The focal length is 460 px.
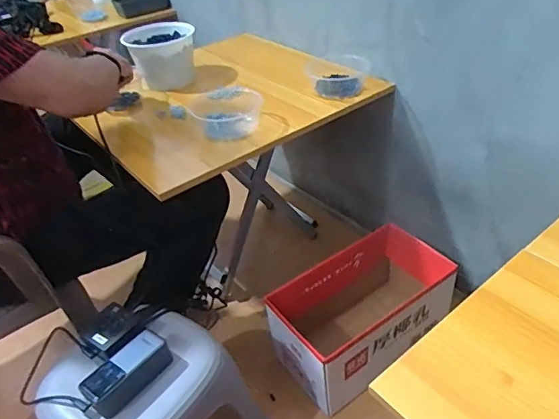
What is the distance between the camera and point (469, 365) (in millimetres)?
459

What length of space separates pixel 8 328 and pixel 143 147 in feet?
1.500

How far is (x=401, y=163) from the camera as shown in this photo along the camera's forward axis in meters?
1.115

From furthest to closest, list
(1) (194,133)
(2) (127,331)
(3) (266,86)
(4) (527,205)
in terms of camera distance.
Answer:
(3) (266,86), (1) (194,133), (4) (527,205), (2) (127,331)

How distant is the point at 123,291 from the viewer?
4.382 feet

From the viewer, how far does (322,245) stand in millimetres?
1395

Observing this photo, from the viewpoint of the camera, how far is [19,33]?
1725 millimetres

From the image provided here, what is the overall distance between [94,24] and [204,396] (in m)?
1.562

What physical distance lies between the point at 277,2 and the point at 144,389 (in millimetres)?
992

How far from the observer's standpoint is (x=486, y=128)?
2.872 feet

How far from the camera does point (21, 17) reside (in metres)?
1.728

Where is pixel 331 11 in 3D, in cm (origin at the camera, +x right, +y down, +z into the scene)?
(12.5, -45.9, 108.5)

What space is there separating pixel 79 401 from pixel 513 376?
58.1 centimetres

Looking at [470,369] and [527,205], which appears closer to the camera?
[470,369]

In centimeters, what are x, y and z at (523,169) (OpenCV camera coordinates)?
(46.1, -7.4, 83.9)

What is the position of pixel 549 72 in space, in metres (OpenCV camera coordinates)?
(0.450, -0.228, 0.742)

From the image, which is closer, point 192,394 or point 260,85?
point 192,394

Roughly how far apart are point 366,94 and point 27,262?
727 millimetres

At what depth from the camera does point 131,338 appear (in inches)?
28.47

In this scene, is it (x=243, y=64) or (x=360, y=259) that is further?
(x=243, y=64)

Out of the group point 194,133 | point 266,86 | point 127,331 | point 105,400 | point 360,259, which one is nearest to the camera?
point 105,400

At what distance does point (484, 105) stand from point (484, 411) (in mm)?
619

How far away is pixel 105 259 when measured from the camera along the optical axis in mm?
921
